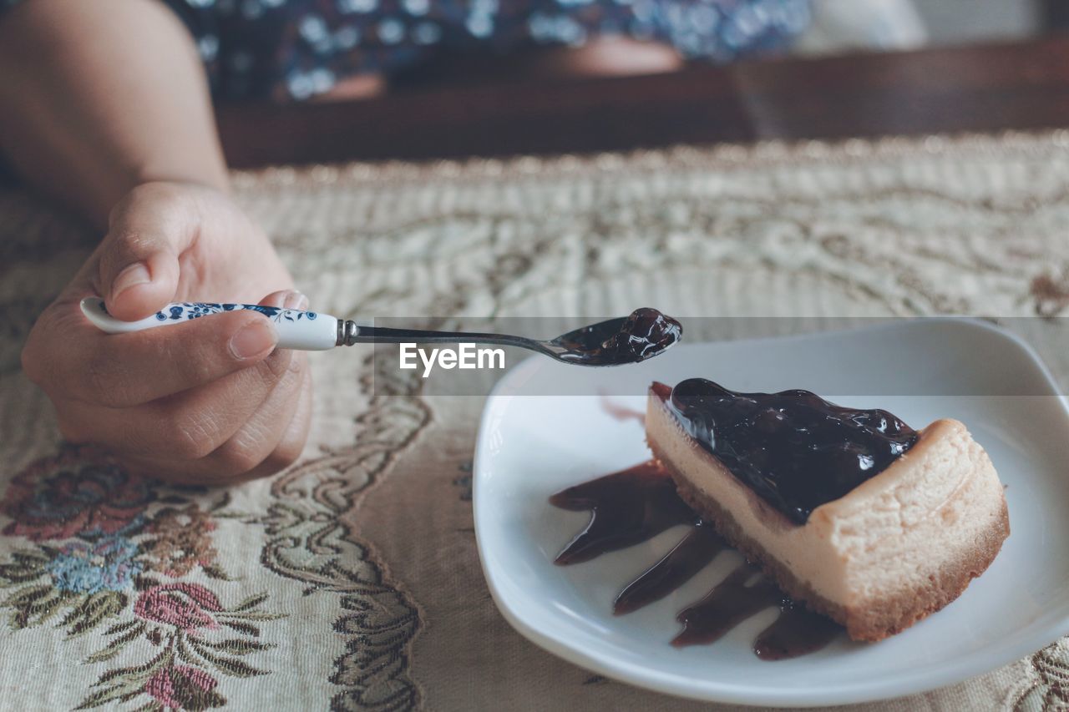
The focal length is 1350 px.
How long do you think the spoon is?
6.6 inches
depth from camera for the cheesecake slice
12.8 inches
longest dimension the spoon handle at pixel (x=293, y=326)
4.7 inches
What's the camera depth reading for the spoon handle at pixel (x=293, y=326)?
13.7 inches
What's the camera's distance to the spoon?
13.9 inches
